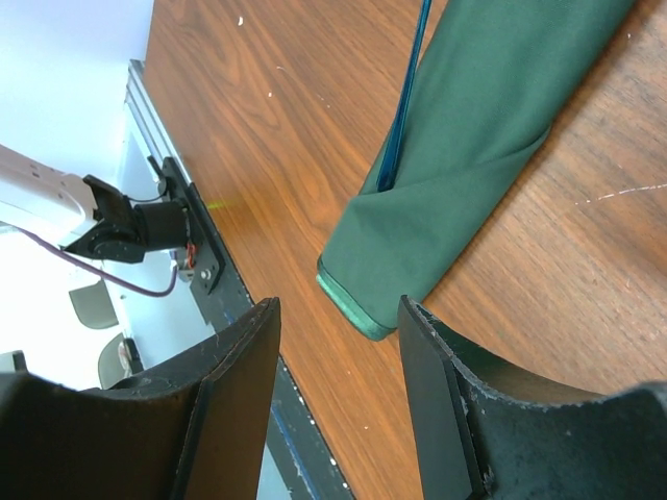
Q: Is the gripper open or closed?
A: open
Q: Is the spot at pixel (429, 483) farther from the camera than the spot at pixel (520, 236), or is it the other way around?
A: the spot at pixel (520, 236)
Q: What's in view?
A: wooden table, folded green cloth, thin dark blue item, black gripper fingers, part of a white robot arm, cable, chairs
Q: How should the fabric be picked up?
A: pinch an edge or fold gently
